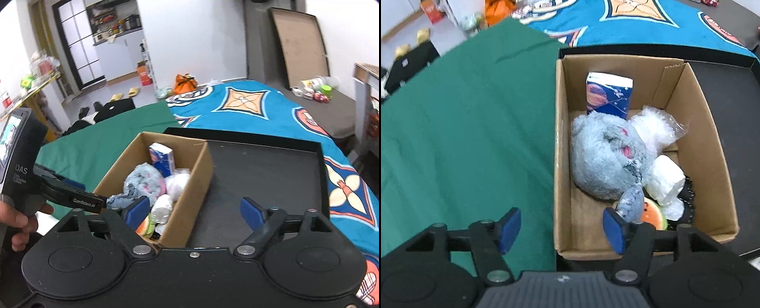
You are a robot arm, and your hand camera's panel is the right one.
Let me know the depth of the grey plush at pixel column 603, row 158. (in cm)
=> 19.5
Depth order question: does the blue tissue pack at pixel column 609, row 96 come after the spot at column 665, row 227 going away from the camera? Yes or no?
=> Yes
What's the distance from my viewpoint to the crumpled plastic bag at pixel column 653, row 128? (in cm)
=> 24.1
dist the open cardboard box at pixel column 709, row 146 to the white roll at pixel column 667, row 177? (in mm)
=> 55
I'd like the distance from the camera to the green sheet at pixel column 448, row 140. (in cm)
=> 32.2
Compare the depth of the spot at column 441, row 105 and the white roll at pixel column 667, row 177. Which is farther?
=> spot at column 441, row 105
